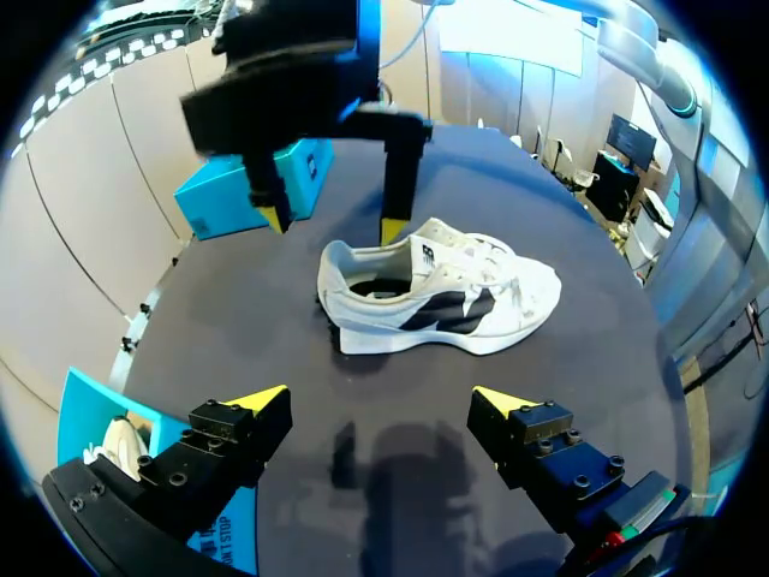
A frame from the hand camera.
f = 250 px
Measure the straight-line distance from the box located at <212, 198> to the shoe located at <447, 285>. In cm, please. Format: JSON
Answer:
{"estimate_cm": 48.1}
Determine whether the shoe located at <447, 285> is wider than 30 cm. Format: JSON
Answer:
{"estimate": false}
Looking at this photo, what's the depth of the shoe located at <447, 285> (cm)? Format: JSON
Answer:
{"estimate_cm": 21.9}
